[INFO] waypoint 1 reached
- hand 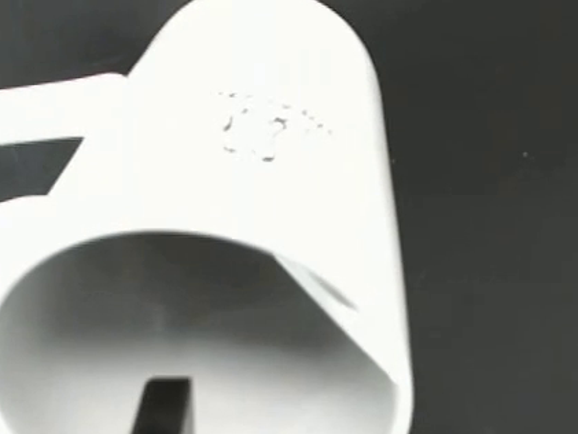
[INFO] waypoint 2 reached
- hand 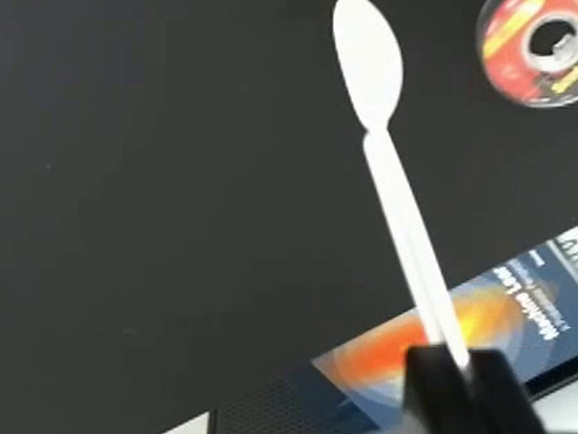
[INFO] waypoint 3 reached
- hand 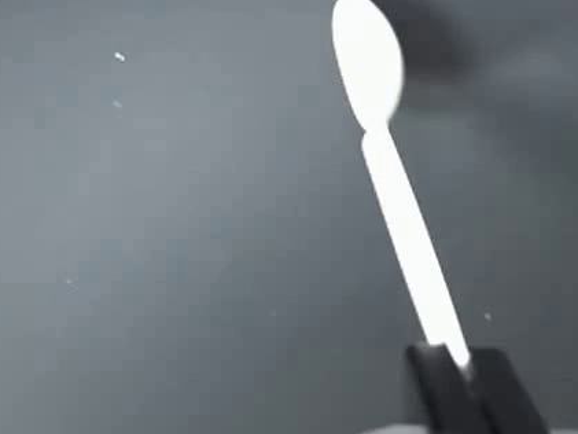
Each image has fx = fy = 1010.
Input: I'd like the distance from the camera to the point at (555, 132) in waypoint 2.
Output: 51.8 centimetres
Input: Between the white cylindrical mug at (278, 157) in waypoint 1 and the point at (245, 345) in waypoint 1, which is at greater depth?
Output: the point at (245, 345) in waypoint 1
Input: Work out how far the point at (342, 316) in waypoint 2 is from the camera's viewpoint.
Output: 59.5 centimetres
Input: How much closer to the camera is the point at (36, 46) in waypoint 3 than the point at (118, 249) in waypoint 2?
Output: 23.7 centimetres
